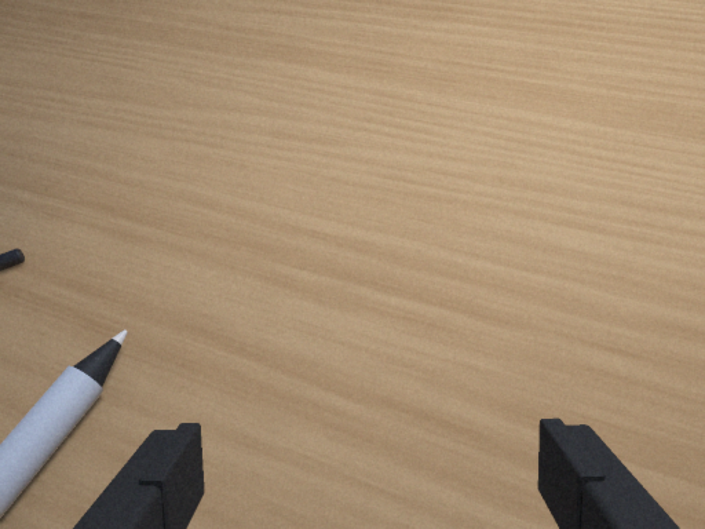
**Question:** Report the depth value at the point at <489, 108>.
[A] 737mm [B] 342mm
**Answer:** B

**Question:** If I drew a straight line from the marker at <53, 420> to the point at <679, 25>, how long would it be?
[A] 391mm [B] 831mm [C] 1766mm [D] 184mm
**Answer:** A

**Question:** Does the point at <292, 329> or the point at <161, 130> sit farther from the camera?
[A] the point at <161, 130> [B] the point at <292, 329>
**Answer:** A

